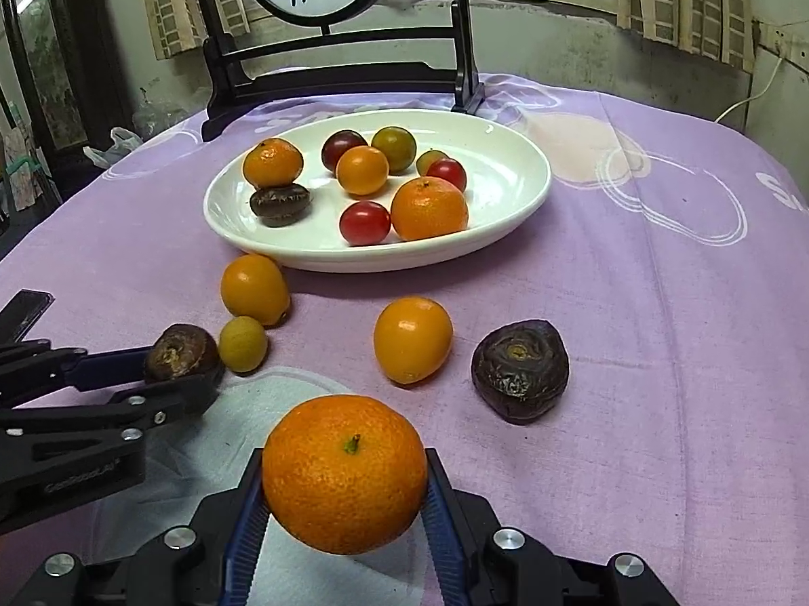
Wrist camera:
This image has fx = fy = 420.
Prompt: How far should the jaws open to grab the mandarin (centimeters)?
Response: 4.2 cm

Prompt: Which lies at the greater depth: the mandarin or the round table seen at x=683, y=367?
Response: The round table

